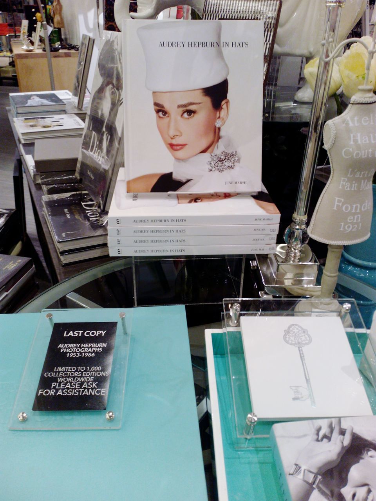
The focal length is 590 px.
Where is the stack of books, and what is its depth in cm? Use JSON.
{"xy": [191, 224], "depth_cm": 91.7}
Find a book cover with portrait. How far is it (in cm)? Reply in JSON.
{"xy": [103, 124], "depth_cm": 113.2}
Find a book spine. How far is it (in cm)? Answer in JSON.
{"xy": [192, 230], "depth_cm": 92.3}
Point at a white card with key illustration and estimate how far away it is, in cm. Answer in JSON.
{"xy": [301, 368], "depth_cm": 81.4}
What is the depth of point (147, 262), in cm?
102.5
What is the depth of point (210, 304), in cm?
104.2
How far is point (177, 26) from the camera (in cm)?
90.1
